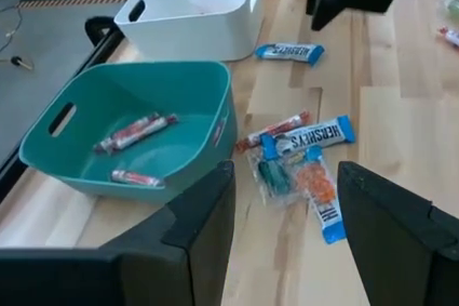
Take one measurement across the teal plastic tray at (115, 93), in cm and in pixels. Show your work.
Real size ≈ 21.4 cm
Edge pixels: (28, 132), (235, 132)
Apparent size = 235 − 28 = 207 px
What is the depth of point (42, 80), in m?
2.215
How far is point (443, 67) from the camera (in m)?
0.400
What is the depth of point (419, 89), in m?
0.387
